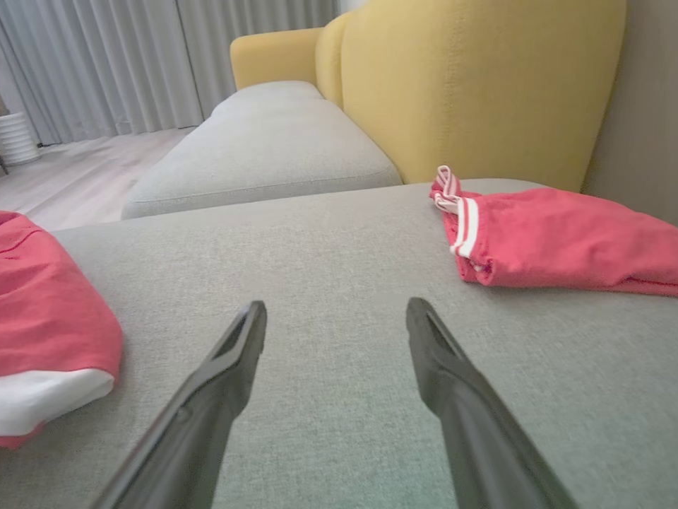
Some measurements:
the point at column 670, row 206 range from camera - 21.1 inches
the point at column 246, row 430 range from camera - 6.8 inches
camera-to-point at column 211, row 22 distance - 129.6 inches
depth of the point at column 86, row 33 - 123.4 inches
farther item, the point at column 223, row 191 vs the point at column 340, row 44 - The point at column 340, row 44
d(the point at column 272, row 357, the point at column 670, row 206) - 25.9 inches
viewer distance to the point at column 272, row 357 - 8.3 inches
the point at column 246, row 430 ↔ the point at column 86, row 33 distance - 167.4 inches
